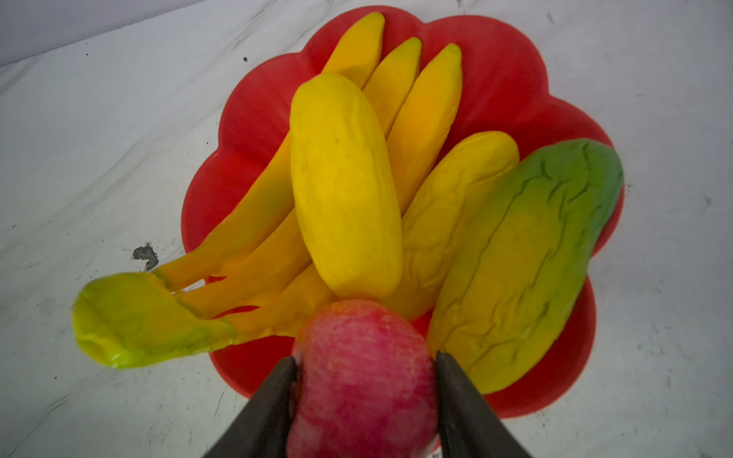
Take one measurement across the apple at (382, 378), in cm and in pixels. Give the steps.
Real size ≈ 4.5 cm
Edge pixels: (299, 378), (435, 378)
Size in the image = 435 - 299 = 136 px
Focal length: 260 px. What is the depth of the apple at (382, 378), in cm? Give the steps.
Distance from the camera = focal length * real size / size in the image = 260 * 4.5 / 136 = 8.6 cm
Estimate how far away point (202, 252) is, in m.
0.14
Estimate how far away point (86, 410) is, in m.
0.22
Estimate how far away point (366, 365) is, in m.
0.08
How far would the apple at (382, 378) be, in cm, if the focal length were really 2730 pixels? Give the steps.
Distance from the camera = focal length * real size / size in the image = 2730 * 4.5 / 136 = 90.3 cm
